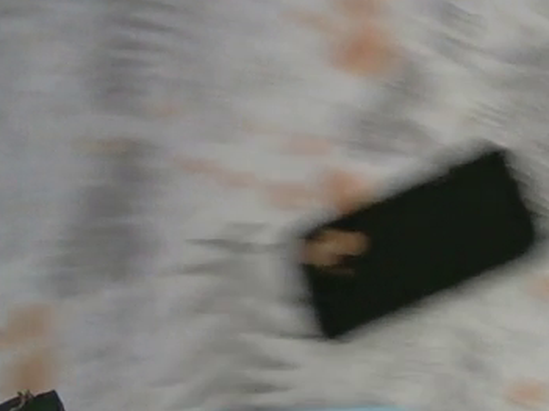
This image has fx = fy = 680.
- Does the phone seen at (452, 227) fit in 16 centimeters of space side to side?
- Yep
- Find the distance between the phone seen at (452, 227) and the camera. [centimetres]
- 40.5 centimeters
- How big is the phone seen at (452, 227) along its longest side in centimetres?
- 14.5 centimeters
